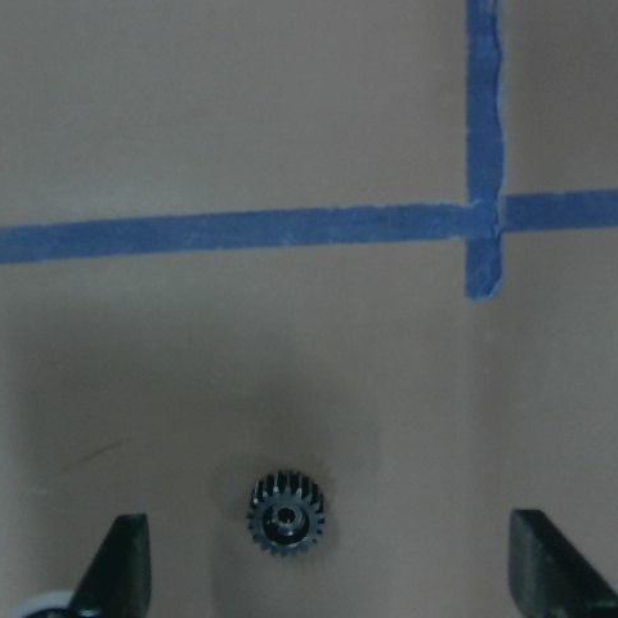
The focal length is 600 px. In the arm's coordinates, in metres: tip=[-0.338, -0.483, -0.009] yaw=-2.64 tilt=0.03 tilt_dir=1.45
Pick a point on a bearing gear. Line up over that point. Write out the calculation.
Bearing gear: pixel (285, 515)
Going straight down, the gripper lands at: (325, 524)
Error right in the picture ≈ -0.011 m
Error up in the picture ≈ 0.004 m
Picture right, in the arm's axes = (cos(yaw), sin(yaw)) = (cos(-2.64), sin(-2.64)) = (-0.877, -0.481)
Picture up, in the arm's axes = (-sin(yaw), cos(yaw)) = (0.481, -0.877)
Move = error right · picture right + error up · picture up = -0.011 · (-0.877, -0.481) + 0.004 · (0.481, -0.877) = (0.012, 0.002) m
New position = tip + move = (-0.338, -0.483) + (0.012, 0.002) = (-0.326, -0.481) m
Length of the move = √(0.012² + 0.002²) = 0.012 m
Lined up to begin with (within 0.02 m)? 0.012 < 0.02, so yes
